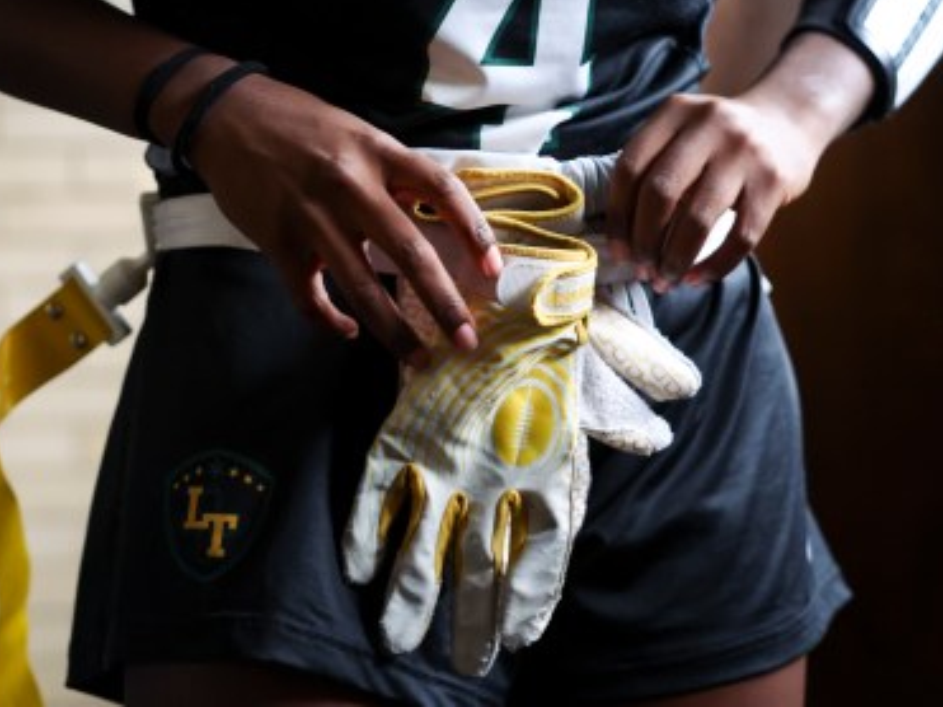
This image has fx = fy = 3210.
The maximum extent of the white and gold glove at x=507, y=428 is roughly 22 cm.
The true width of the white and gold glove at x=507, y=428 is 12 cm.
